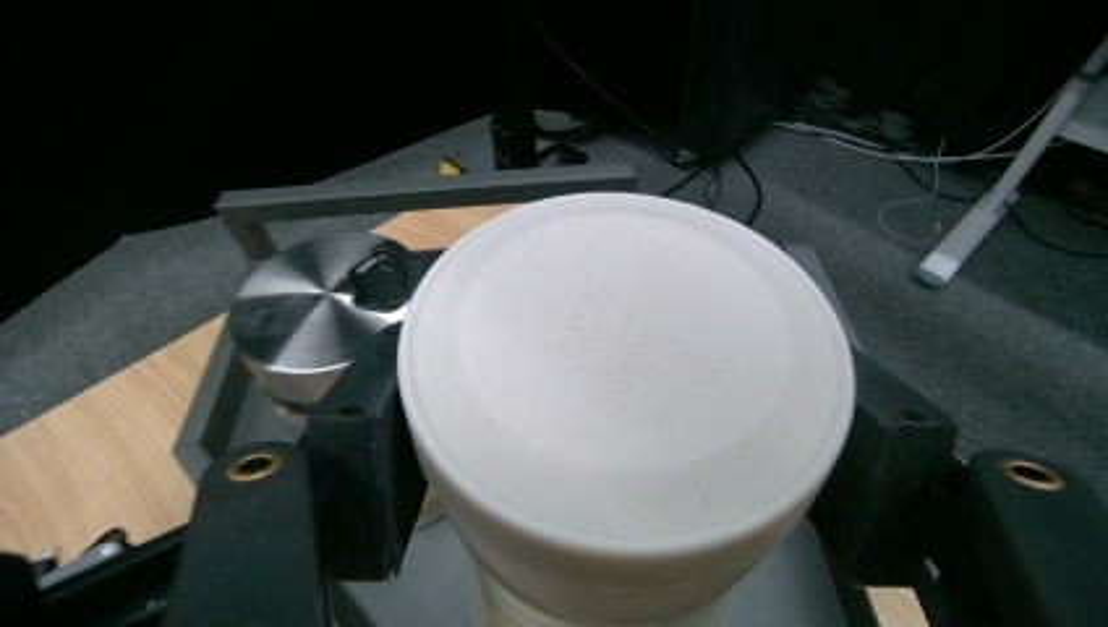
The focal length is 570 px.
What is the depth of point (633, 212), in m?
0.084
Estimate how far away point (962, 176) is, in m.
1.553
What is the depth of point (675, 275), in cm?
7.7
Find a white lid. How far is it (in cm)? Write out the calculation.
Pixel: (623, 380)
Endpoints: (401, 372), (853, 372)
Size in the image = 853 - 401 = 452 px
Physical size ≈ 5.4 cm
Depth = focal length · physical size / size in the image = 570 · 5.4 / 452 = 6.8 cm
